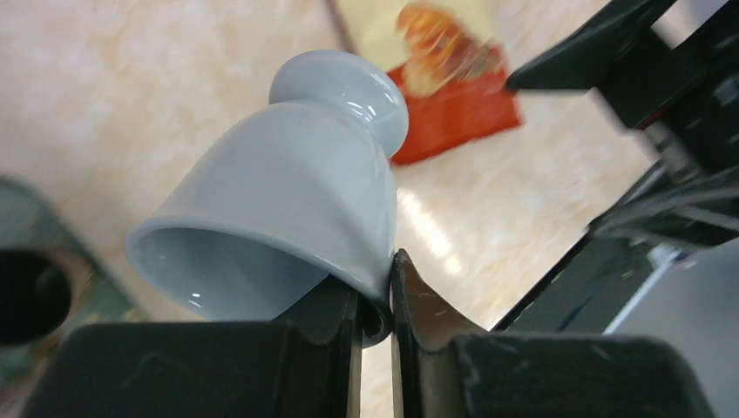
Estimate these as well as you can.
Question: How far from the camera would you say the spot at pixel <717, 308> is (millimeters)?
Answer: 612 millimeters or so.

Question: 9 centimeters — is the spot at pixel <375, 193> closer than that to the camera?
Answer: Nope.

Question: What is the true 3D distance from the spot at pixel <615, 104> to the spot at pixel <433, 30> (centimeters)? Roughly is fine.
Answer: They're about 24 centimeters apart.

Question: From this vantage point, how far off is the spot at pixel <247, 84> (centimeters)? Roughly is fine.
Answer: The spot at pixel <247, 84> sits about 38 centimeters away.

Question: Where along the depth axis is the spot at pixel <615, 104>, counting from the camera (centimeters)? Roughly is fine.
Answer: About 24 centimeters.

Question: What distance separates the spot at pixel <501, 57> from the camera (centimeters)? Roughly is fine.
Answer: That's 45 centimeters.

